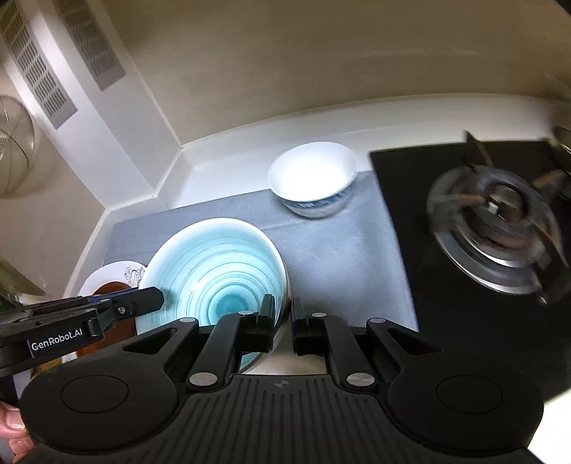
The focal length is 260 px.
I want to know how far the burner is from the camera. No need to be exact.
Roughly 22 centimeters
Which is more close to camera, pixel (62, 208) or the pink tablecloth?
I can't tell, because I don't see any pink tablecloth.
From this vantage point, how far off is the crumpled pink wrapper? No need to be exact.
The camera can't see the crumpled pink wrapper from here.
